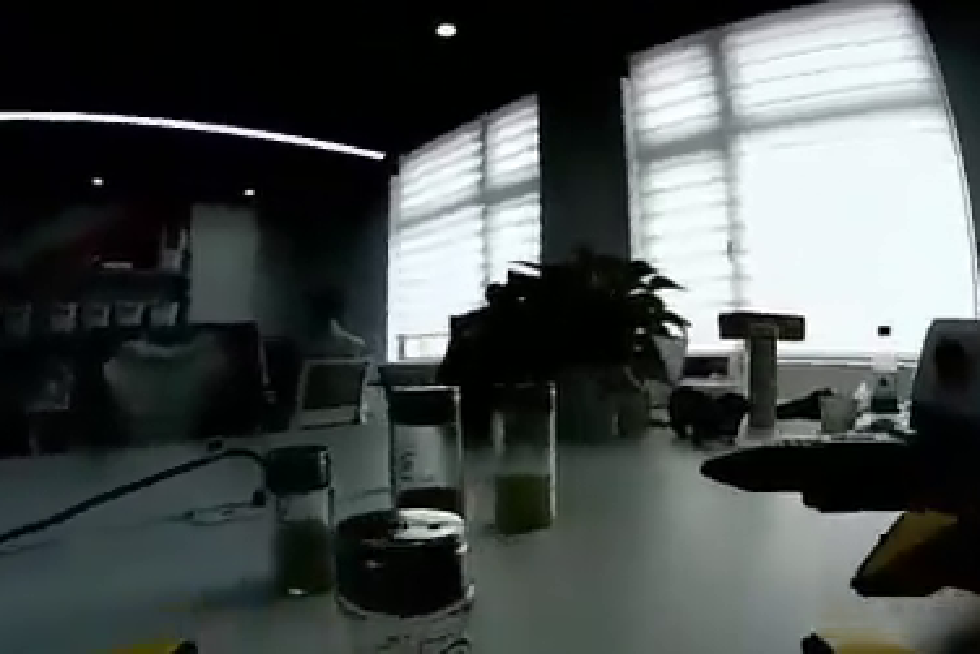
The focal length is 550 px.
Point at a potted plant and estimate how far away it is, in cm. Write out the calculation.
Location: (577, 324)
Endpoints: (558, 424), (571, 258)
Size in pixels = √((571 - 558)² + (424 - 258)²) = 167 px
Actual size ≈ 32.3 cm
Depth = focal length · actual size / size in pixels = 550 · 32.3 / 167 = 106.4 cm
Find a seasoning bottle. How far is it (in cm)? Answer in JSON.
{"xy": [402, 566], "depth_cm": 15.7}
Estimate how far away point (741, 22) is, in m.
2.103
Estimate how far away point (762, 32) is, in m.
2.041
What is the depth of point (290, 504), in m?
0.304
